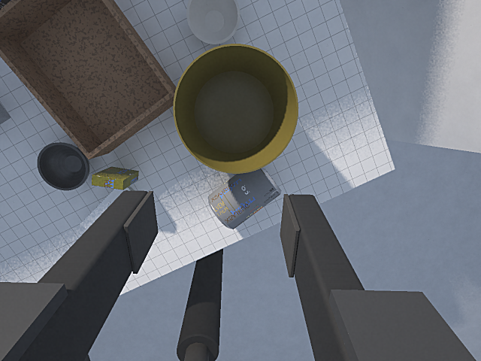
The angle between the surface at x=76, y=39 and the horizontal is 0 deg.
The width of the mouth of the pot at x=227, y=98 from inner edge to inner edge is 6.0 in.
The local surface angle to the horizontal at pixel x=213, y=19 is 0 deg.
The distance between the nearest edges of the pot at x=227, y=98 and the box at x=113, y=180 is 4.9 in.
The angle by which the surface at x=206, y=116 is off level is 0 deg.
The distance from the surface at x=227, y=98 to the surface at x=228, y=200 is 6.8 in.
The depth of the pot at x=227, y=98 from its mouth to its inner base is 5.1 in.
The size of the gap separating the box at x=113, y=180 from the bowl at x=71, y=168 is 1.0 in.
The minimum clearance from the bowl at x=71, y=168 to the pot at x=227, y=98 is 7.3 in.
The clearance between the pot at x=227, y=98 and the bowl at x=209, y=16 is 1.3 in.
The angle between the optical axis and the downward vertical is 14 deg.
